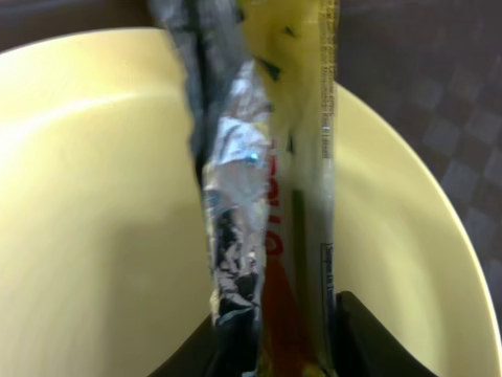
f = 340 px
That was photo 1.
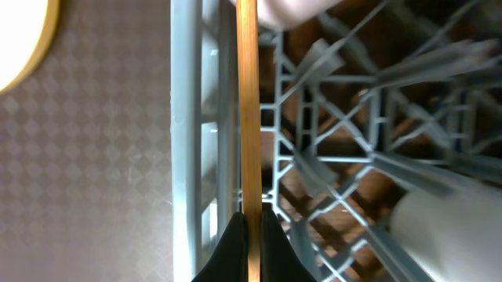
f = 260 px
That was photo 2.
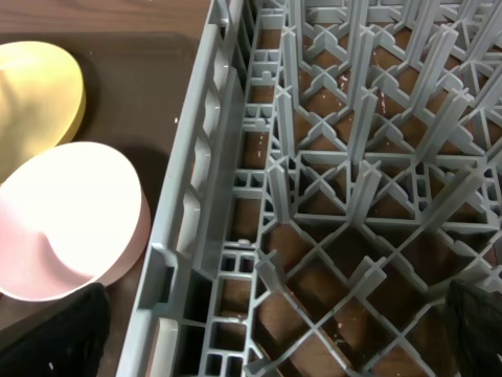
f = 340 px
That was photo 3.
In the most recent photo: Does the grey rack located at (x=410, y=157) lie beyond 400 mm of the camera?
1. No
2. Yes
1.
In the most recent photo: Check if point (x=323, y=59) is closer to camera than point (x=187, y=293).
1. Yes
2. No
2.
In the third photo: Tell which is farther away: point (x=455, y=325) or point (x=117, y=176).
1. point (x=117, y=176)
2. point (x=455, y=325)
1.
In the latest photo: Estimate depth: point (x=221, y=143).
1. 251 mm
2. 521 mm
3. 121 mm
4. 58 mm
1.
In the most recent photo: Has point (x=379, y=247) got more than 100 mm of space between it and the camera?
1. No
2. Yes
2.
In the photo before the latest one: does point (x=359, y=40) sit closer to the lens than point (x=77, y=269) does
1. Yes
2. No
1.
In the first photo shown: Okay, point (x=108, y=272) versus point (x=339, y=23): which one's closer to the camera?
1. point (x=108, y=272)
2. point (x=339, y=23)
1.
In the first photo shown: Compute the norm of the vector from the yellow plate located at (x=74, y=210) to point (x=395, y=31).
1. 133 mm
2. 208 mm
1.
